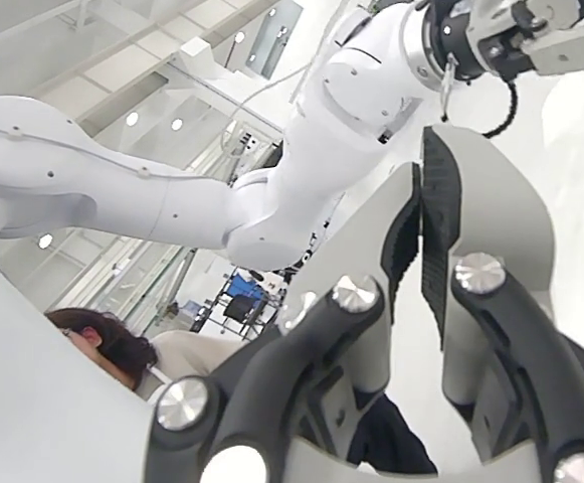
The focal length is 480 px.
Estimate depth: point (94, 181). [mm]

547

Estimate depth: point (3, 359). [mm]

383

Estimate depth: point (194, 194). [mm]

593

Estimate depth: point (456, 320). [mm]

86

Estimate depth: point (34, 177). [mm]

507

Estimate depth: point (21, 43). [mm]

4212

